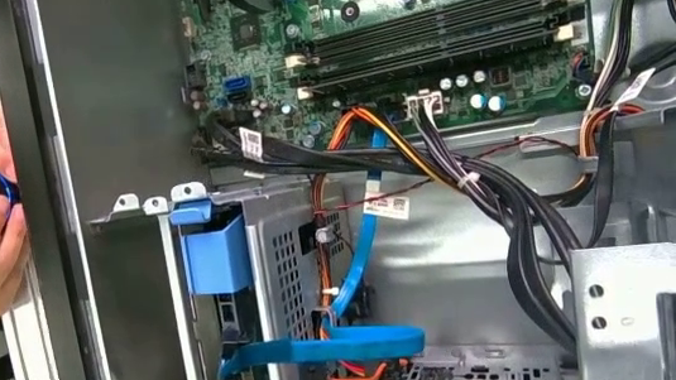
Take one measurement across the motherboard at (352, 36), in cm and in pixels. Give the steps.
Physical span ≈ 24.8 cm
Edge pixels: (186, 36), (590, 36)
Span in the image = 590 - 186 = 404 px
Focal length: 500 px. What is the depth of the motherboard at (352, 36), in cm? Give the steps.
Depth = focal length × physical span / span in the image = 500 × 24.8 / 404 = 30.7 cm
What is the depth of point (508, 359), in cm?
31.5
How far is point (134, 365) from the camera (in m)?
0.271
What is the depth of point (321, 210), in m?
0.271
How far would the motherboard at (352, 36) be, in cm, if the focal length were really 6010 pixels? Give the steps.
Depth = focal length × physical span / span in the image = 6010 × 24.8 / 404 = 368.9 cm
